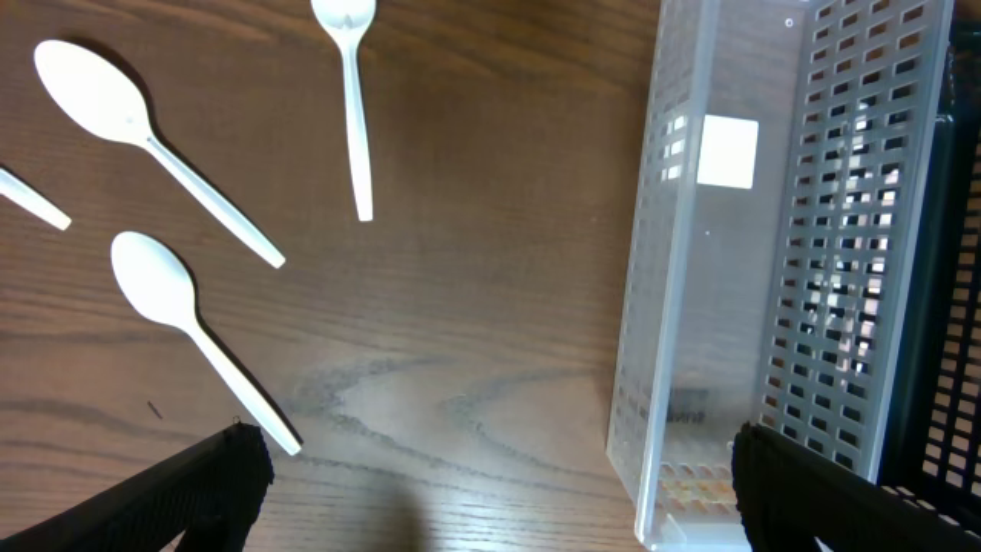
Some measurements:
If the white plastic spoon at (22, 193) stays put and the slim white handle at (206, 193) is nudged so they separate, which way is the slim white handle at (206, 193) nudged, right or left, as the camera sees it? right
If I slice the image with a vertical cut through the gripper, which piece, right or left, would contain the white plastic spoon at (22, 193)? left
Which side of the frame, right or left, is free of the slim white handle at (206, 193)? right
